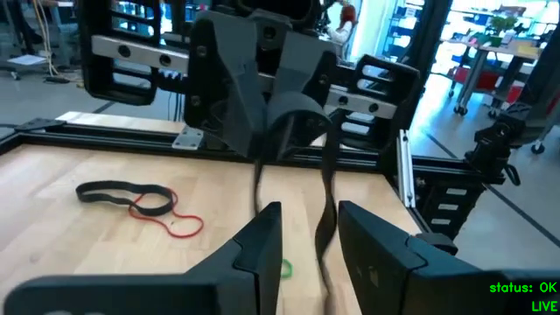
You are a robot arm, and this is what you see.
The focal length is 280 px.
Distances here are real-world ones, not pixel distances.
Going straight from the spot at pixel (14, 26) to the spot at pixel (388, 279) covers 499.9 centimetres.
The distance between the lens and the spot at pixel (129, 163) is 52.2 centimetres.
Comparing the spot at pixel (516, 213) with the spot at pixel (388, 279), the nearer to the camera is the spot at pixel (388, 279).
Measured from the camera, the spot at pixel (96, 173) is 47.9 centimetres away.
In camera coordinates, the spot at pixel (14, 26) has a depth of 343.9 centimetres.
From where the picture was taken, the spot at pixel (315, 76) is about 14.9 centimetres away.
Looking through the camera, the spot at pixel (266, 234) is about 7.6 centimetres away.
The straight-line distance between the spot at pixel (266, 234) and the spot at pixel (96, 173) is 51.0 centimetres.
